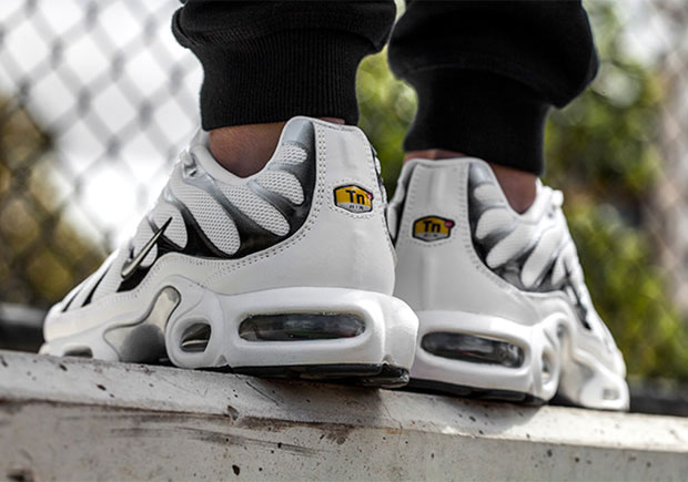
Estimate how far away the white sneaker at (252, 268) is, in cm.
81.5
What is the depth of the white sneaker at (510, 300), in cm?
88.8
